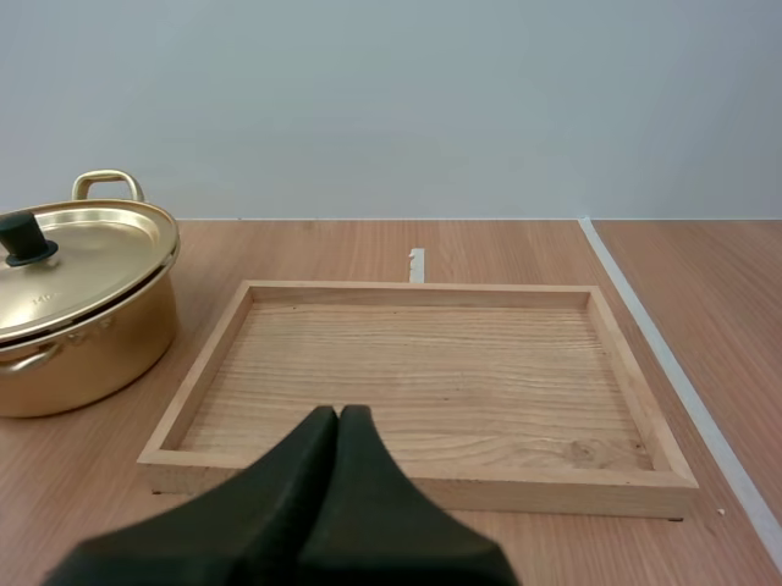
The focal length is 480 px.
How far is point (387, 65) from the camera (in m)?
0.395
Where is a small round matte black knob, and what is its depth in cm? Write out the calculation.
Location: (22, 238)
Edges: (19, 212), (34, 261)
Apparent size = sqrt((34 - 19)^2 + (261 - 212)^2) = 51 px
Actual size: about 2.9 cm
Depth = focal length * actual size / apparent size = 480 * 2.9 / 51 = 27.3 cm
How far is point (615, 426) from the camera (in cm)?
25.6
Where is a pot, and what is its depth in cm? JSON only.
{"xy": [88, 308], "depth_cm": 24.8}
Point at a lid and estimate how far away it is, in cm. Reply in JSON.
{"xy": [99, 247], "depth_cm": 30.2}
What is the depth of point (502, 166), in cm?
44.4
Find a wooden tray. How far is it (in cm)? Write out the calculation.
Location: (508, 396)
Edges: (182, 384), (657, 403)
Apparent size = sqrt((657 - 182)^2 + (403 - 384)^2) = 475 px
Actual size: about 26.0 cm
Depth = focal length * actual size / apparent size = 480 * 26.0 / 475 = 26.3 cm
